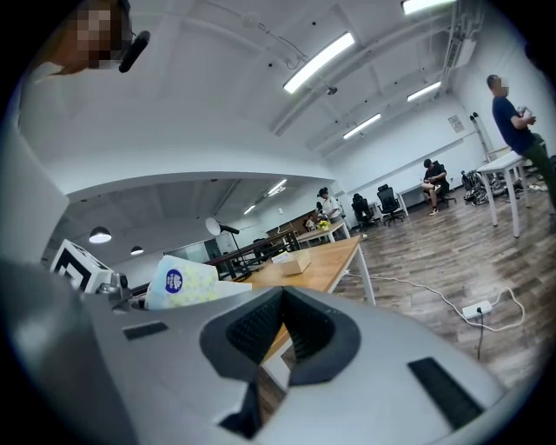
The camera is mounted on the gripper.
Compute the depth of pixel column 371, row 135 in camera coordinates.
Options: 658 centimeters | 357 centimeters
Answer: 357 centimeters
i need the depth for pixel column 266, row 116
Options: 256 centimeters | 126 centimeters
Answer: 256 centimeters
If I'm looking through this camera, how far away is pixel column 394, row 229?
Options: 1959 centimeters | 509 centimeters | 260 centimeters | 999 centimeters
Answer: 260 centimeters
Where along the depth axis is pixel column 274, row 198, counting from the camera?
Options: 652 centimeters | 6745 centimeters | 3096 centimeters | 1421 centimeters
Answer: 652 centimeters
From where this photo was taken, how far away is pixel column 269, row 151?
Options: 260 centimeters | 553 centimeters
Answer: 260 centimeters
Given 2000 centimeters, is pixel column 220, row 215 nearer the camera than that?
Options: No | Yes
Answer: Yes
